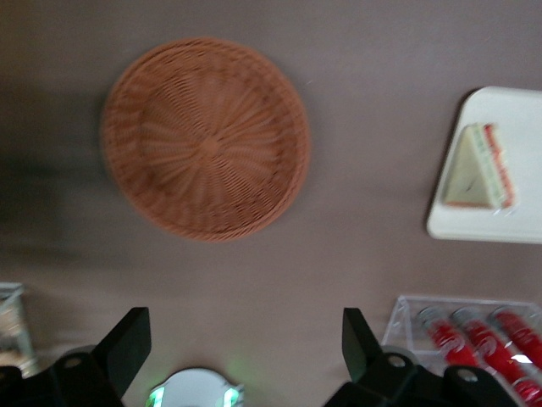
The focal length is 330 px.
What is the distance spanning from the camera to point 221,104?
49.2 cm

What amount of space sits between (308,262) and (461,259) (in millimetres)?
307

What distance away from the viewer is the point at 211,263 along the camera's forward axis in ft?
2.015

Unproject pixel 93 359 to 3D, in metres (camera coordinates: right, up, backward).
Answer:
(-0.059, -0.049, -0.107)

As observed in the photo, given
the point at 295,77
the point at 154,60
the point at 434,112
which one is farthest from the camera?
the point at 434,112

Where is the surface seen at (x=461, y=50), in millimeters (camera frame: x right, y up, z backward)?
(285, 238, -493)

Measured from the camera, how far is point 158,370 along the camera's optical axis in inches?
28.13

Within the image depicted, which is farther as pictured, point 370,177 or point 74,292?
point 74,292

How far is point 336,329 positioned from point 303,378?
15.8 cm

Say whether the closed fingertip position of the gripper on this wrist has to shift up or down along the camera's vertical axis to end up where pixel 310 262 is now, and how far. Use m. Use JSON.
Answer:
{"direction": "down", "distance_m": 0.051}

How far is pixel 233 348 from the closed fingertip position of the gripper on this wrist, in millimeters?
600

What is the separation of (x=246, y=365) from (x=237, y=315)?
0.140 metres

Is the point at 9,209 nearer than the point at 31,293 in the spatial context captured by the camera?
Yes

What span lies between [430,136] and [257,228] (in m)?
0.325

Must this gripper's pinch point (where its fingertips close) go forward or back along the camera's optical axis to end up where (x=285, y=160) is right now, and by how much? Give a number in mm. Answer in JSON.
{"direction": "forward", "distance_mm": 351}

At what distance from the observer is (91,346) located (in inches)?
26.68

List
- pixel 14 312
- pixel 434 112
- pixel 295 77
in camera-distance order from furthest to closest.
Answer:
pixel 14 312 > pixel 434 112 > pixel 295 77

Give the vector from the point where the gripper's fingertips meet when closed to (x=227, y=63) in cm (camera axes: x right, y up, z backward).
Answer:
(-5.1, 25.2, -28.7)

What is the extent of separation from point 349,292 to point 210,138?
1.321 feet

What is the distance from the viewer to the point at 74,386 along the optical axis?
0.093 meters

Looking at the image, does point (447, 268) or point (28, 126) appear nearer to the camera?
point (28, 126)

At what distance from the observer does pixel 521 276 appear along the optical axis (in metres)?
0.672

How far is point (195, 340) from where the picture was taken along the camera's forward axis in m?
0.687

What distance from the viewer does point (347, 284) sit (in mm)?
653

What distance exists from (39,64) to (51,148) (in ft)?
0.402

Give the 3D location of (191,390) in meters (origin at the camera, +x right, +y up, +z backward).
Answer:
(-0.166, -0.372, -0.667)

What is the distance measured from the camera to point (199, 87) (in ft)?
1.578
